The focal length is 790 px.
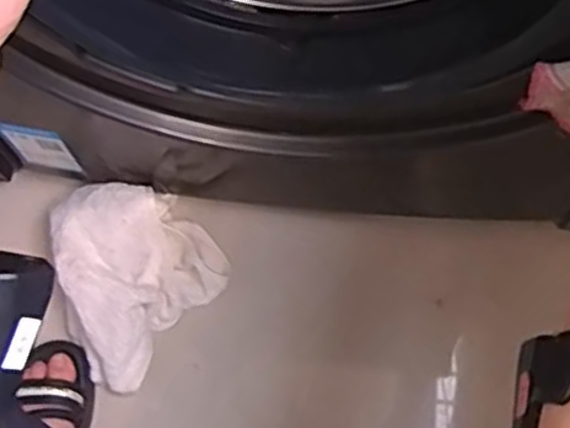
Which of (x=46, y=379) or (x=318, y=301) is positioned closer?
(x=46, y=379)

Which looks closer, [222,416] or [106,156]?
[106,156]

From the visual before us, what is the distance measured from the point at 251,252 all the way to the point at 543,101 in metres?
0.423

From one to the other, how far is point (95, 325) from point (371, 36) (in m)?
0.405

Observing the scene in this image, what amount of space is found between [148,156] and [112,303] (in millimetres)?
156

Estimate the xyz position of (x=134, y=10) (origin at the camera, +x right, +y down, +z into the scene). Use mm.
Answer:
(-115, -156, 602)

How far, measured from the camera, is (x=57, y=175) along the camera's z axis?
90.7 centimetres

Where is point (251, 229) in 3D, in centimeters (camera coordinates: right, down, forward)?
(-3.9, 1.8, 90.5)

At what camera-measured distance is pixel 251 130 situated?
2.279 feet

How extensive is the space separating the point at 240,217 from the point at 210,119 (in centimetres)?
23.7

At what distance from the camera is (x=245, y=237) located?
90.8cm

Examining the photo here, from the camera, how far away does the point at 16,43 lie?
0.577m

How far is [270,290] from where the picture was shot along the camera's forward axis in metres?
0.916

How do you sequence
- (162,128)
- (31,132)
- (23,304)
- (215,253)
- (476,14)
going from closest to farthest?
(23,304)
(476,14)
(162,128)
(31,132)
(215,253)

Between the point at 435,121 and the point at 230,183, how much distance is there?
0.311m

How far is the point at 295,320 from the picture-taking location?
0.916 m

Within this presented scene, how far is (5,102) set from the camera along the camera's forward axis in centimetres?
74.7

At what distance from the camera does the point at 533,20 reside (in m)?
0.516

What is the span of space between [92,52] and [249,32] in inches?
4.95

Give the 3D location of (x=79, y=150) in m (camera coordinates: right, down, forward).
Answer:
(-0.216, -0.066, 0.824)

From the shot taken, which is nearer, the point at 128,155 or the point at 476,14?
the point at 476,14

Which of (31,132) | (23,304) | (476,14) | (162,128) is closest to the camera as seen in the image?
(23,304)

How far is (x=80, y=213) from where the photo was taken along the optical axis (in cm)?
81.6
